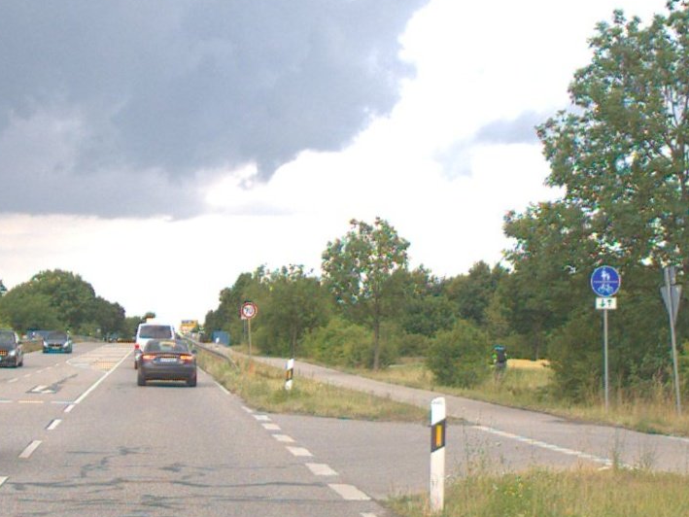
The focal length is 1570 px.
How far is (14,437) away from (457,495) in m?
11.1

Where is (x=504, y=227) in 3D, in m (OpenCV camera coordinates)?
(3.69, -0.67, 37.04)

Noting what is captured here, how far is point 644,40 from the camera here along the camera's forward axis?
35090mm

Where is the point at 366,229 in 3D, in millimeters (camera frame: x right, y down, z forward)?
(945, -1202, 69994)

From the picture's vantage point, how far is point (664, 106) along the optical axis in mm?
37416

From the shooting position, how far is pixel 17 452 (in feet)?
67.2

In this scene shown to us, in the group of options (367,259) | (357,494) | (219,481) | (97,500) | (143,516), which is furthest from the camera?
(367,259)

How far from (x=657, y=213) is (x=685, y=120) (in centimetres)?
361

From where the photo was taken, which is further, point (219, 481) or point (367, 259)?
point (367, 259)

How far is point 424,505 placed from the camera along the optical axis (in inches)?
558

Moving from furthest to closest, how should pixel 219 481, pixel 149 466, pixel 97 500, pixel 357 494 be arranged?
1. pixel 149 466
2. pixel 219 481
3. pixel 357 494
4. pixel 97 500

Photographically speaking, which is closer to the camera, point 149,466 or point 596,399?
point 149,466

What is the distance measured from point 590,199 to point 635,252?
247 cm

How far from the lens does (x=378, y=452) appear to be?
21850mm

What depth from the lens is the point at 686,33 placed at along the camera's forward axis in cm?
3536

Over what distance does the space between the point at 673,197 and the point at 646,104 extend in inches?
76.7

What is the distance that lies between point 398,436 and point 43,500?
11.2 metres

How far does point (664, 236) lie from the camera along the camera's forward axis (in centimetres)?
3380

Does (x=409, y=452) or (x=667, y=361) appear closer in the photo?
(x=409, y=452)

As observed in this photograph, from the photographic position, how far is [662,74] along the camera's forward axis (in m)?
38.0

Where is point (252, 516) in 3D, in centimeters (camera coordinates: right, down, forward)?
(-81, 216, 1367)

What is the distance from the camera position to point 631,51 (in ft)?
116

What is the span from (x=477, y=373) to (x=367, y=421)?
2139 centimetres
